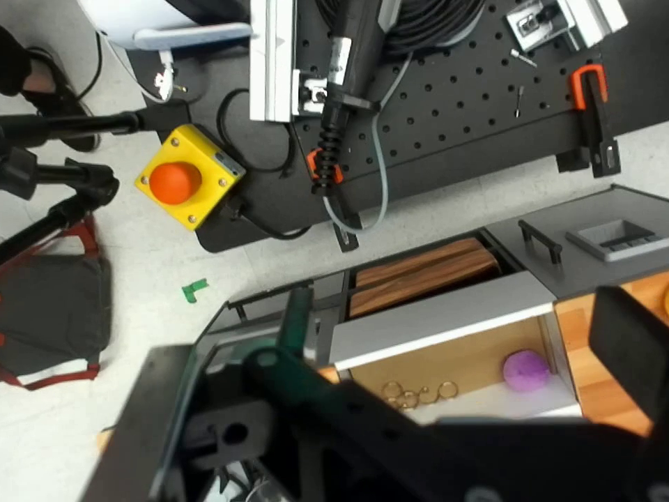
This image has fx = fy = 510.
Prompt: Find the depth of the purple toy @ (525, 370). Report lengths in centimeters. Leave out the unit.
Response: 80.3

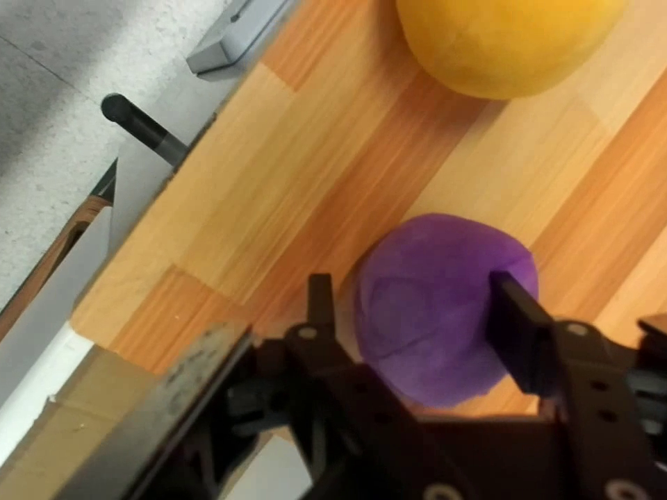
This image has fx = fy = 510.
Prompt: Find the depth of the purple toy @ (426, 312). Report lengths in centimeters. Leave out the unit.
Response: 16.2

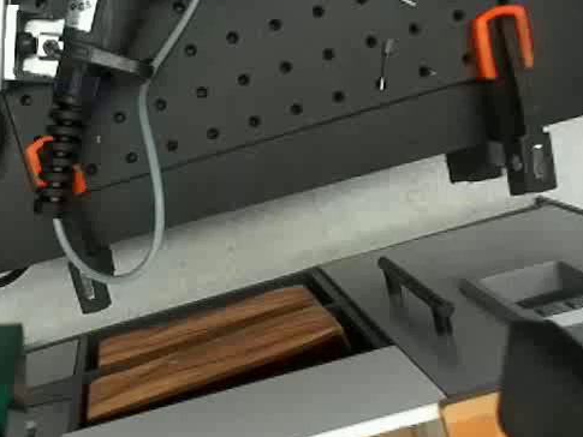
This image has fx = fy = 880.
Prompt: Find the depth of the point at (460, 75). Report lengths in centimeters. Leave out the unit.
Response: 65.0

